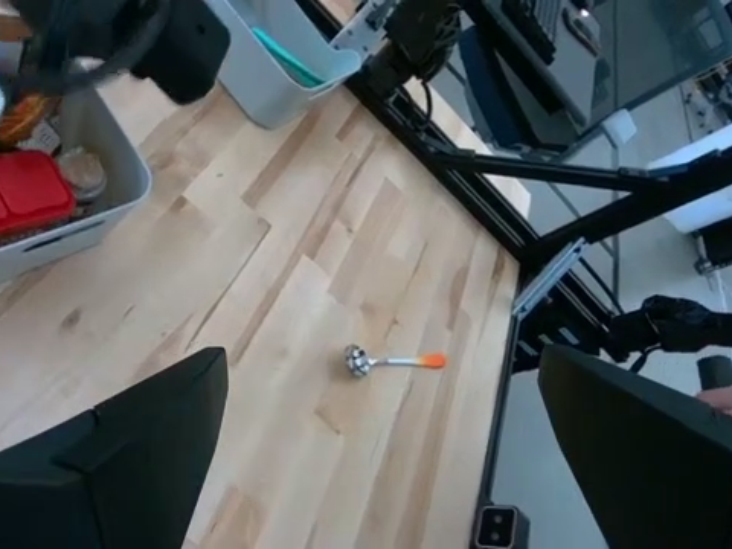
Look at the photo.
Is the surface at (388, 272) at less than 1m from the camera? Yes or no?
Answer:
Yes.
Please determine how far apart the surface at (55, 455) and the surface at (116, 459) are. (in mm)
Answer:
My estimate is 7mm.
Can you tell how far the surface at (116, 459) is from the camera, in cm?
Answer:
I'd say 6cm.
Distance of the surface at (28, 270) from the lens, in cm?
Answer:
That's 34cm.
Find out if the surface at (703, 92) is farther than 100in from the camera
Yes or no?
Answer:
Yes.
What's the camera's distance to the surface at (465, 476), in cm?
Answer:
Roughly 56cm.
